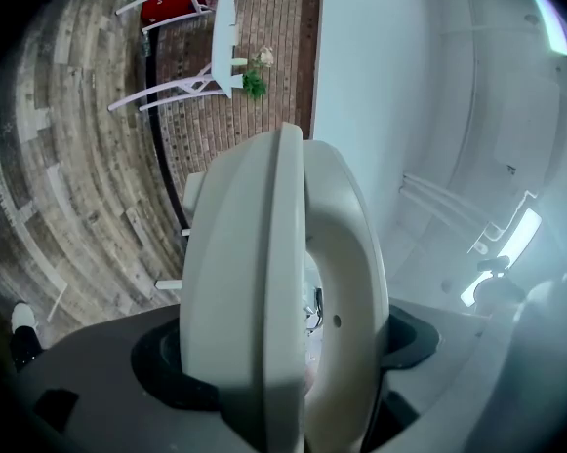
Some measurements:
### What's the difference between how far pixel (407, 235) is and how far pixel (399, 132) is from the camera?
63.7 centimeters.

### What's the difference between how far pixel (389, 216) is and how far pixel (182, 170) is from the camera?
72.0 centimeters.

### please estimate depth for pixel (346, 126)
111.3 centimeters.

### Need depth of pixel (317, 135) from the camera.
113.9 centimeters.

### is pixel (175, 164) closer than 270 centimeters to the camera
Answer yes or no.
Yes.

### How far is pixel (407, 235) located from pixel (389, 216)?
40.5 centimeters.

